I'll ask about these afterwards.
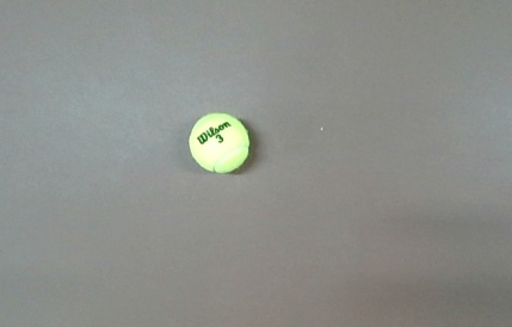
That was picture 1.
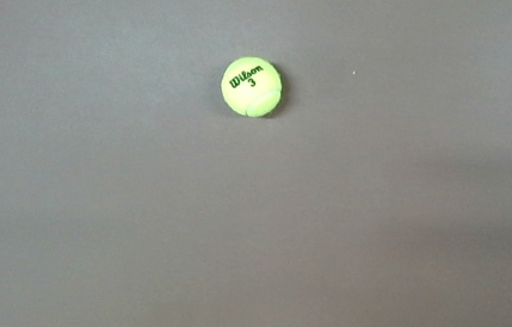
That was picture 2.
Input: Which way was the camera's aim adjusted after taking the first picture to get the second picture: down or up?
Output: down
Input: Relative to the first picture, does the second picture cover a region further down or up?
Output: down
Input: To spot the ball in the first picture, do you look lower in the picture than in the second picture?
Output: yes
